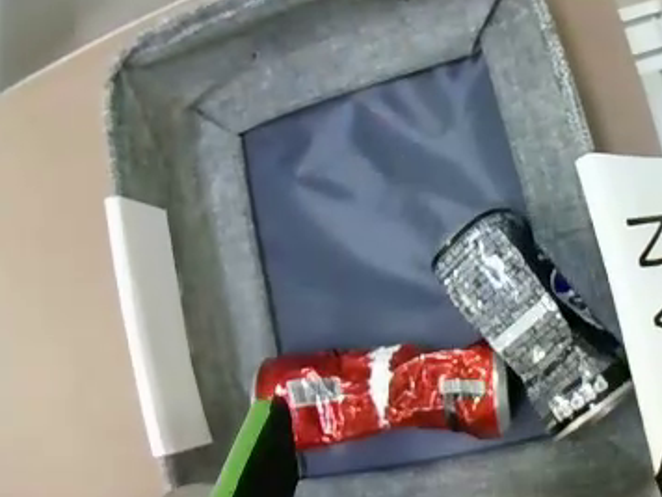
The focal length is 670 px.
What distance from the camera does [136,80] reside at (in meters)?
0.355

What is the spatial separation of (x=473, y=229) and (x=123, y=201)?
172mm

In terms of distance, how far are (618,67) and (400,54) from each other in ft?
0.410

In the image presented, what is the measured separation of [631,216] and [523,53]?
0.436 feet

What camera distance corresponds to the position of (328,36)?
369 millimetres

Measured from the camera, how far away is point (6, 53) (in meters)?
1.816

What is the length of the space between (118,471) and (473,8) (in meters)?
0.371

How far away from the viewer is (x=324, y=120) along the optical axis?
1.303ft

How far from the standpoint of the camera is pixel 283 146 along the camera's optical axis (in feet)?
1.329

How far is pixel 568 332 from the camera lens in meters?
0.278

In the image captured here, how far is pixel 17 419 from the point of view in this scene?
474mm

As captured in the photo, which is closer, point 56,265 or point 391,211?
point 391,211

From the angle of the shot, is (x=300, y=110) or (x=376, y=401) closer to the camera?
(x=376, y=401)

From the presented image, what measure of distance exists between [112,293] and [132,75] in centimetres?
16.3

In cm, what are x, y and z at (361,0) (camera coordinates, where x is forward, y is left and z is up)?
(34.3, -1.4, 13.2)

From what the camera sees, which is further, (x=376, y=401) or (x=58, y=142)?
(x=58, y=142)

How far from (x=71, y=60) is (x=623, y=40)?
0.403 m

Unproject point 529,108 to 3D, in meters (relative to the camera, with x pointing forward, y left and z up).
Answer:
(0.341, -0.103, 0.075)

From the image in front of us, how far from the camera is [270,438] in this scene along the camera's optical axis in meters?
0.132

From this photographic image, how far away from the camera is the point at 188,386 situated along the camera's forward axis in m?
0.339

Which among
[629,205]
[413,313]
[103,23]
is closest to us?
[629,205]

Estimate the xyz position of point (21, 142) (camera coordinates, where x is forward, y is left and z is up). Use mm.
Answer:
(506, 253, 85)

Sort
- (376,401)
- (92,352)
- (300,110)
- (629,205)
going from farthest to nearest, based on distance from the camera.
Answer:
(92,352) → (300,110) → (376,401) → (629,205)
